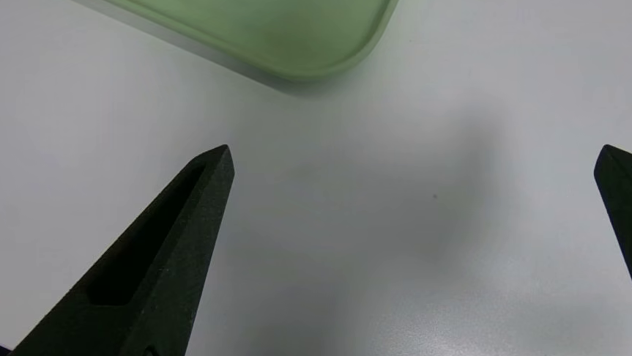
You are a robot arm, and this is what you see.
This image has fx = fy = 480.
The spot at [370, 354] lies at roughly nineteen centimetres from the camera.
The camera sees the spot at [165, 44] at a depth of twenty-one centimetres.
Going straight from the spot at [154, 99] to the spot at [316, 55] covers seven centimetres.
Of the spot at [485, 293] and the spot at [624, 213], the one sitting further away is the spot at [485, 293].
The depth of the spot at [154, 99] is twenty-one centimetres.
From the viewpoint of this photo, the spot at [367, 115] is twenty centimetres away.
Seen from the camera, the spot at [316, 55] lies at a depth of twenty-one centimetres.
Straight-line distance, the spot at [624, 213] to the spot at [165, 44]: nineteen centimetres.
